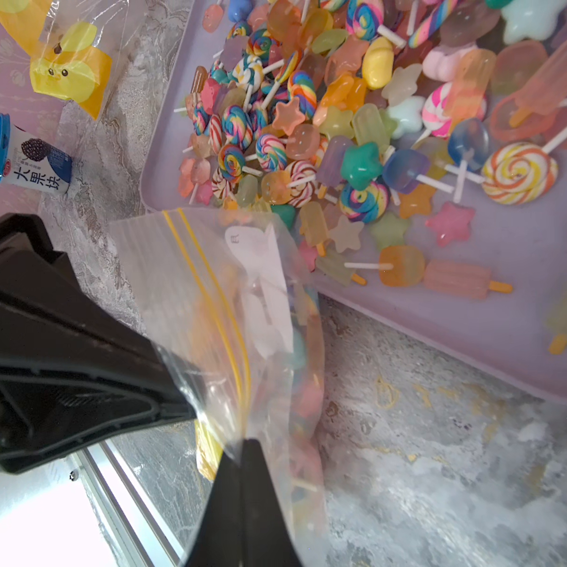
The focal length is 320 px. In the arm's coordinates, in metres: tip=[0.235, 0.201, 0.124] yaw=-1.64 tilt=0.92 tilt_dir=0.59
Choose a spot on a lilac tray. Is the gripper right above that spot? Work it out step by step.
Lilac tray: pixel (493, 333)
Where the gripper would land: (367, 410)
Error right in the image ≈ 0.062 m
Error up in the image ≈ 0.038 m
Image right, in the arm's axes = (cos(yaw), sin(yaw)) = (cos(-1.64), sin(-1.64)) = (-0.069, -0.998)
Image up, in the arm's axes = (-sin(yaw), cos(yaw)) = (0.998, -0.069)
Move = error right × image right + error up × image up = 0.062 × (-0.069, -0.998) + 0.038 × (0.998, -0.069) = (0.034, -0.064) m
New position = tip + move = (0.235, 0.201) + (0.034, -0.064) = (0.269, 0.137) m
Length of the move = √(0.034² + (-0.064)²) = 0.072 m
Lined up (within 0.02 m)? 0.072 ≥ 0.02, so no
